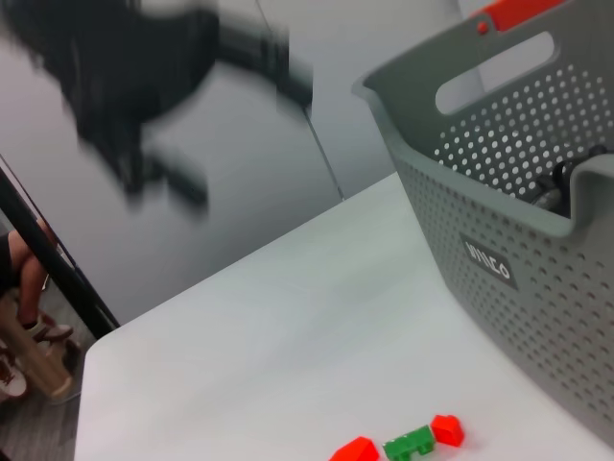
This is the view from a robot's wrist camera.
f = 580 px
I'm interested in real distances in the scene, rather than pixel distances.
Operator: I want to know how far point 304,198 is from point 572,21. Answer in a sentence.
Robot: The Euclidean distance from point 304,198 to point 572,21 measures 0.434 m.
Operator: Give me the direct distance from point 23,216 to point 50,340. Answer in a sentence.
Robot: The distance of point 23,216 from point 50,340 is about 1.370 m.
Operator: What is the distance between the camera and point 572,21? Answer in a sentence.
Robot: The camera's distance to point 572,21 comes out to 0.475 m.
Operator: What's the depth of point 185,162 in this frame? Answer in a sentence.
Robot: The image puts point 185,162 at a depth of 0.779 m.
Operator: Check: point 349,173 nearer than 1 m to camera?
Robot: yep
